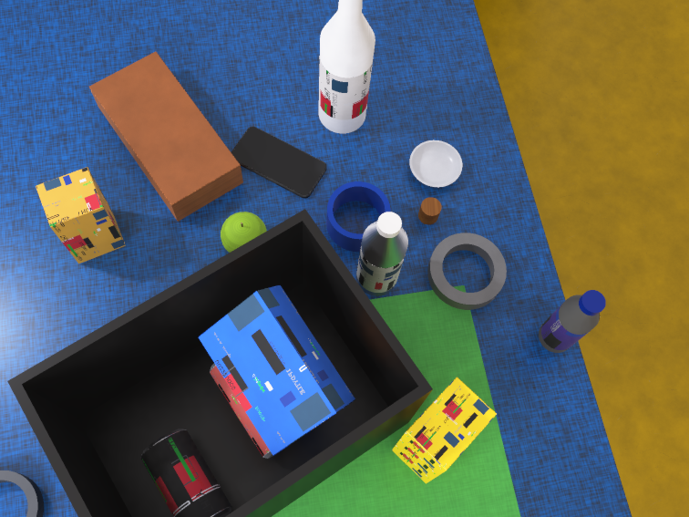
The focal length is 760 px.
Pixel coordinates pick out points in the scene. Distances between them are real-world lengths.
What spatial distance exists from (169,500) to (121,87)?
608mm

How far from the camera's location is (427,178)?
1.18 m

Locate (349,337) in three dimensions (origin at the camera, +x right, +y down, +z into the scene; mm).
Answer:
(7, 107, 1028)

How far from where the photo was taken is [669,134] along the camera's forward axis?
2016 mm

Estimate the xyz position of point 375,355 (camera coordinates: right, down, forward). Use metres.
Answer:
(0.038, 0.120, 0.947)

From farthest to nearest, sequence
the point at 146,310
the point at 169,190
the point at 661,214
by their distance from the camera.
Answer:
the point at 661,214 → the point at 169,190 → the point at 146,310

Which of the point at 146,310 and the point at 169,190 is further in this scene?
the point at 169,190

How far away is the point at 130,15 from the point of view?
50.05 inches

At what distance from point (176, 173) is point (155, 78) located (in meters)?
0.17

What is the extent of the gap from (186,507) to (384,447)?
271 millimetres

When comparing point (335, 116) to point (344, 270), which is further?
point (335, 116)

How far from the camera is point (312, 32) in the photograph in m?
1.27

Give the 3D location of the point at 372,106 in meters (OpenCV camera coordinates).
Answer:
(0.045, -0.245, 1.227)

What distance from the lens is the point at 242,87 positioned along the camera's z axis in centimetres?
122.9

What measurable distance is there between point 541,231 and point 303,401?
1.655 ft

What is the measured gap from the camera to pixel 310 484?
929 millimetres

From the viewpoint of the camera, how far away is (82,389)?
94.0 centimetres

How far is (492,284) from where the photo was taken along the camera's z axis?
1.10 metres

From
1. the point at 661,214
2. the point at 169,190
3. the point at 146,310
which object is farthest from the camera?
the point at 661,214

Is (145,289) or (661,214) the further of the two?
(661,214)

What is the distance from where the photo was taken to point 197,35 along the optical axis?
126.2 centimetres

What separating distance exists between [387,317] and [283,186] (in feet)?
0.84

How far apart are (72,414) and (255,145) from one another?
1.558ft
